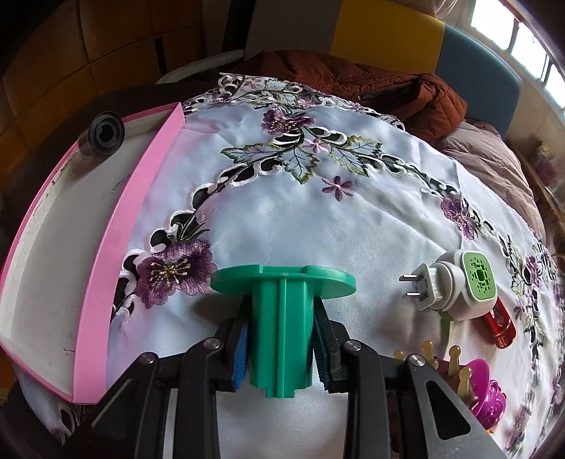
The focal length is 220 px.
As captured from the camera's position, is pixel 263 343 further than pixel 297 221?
No

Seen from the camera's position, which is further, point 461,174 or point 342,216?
point 461,174

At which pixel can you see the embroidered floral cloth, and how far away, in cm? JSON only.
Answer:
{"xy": [283, 212], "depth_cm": 15.6}

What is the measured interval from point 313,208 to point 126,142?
10.16 inches

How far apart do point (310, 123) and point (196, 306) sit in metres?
0.234

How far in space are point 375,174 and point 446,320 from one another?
0.147 metres

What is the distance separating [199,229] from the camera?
0.144m

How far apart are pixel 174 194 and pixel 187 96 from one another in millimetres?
261

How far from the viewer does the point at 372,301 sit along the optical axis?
13.0 centimetres

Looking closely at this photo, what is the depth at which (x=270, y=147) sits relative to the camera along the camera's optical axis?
20.0 centimetres

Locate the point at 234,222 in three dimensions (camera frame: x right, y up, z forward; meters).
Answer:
(-0.033, 0.017, 0.148)

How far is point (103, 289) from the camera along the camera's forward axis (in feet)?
0.321

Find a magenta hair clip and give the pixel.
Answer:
(486, 394)

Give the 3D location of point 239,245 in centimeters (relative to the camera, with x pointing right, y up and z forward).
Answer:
(-2.7, 0.1, 14.0)

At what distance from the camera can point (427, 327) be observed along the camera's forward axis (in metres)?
0.122

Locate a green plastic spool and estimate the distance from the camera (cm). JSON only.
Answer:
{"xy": [283, 311], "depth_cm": 9.0}

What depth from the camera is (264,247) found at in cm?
14.1

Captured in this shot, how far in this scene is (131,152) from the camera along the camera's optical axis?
19.3cm

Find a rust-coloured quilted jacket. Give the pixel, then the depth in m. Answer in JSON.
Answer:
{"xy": [371, 85], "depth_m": 0.396}

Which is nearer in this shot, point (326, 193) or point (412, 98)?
point (326, 193)

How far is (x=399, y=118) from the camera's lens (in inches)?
15.07

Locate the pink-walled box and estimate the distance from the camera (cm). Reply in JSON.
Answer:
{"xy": [106, 247], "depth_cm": 10.3}
